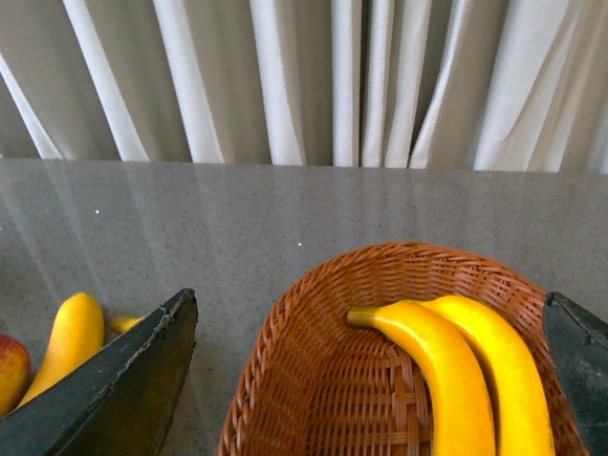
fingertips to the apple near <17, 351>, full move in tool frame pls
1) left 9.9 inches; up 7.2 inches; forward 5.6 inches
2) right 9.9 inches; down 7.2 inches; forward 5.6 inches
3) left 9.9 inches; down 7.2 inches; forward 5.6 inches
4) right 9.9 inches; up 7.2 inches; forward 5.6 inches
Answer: 3)
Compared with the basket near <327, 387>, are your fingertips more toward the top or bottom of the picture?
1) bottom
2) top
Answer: 2)
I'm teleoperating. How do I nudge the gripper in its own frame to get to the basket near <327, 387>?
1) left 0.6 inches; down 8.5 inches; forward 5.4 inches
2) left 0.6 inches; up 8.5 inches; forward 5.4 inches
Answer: 1)
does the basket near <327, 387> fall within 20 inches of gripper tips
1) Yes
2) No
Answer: 1)
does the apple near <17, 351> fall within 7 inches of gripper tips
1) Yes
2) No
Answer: 2)
